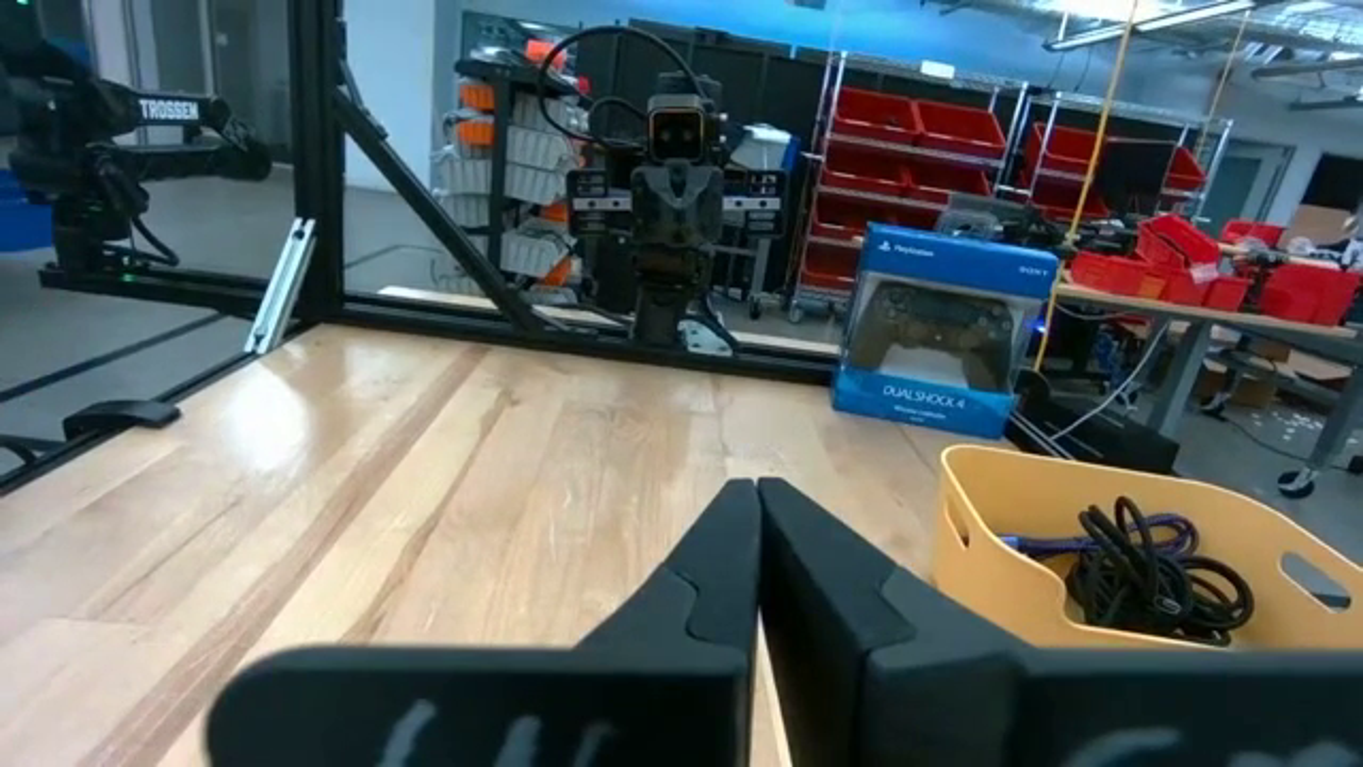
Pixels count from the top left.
[request] Judging by the image, how wide do you think the blue game-controller box at column 953, row 290 is?
[reply] It's about 6.7 inches across.
